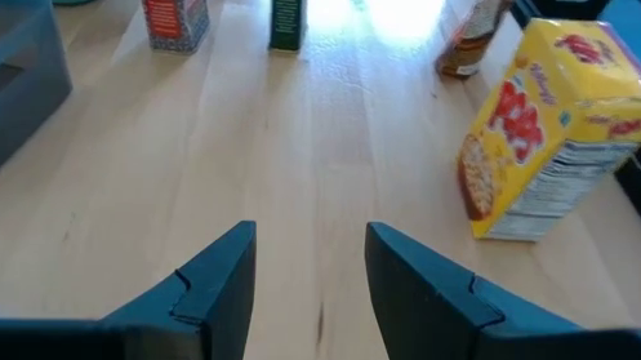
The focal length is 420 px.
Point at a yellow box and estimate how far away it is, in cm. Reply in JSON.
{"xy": [557, 124], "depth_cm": 20.3}
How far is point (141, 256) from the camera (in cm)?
26.2
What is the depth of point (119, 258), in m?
0.260
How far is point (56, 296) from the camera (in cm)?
24.3
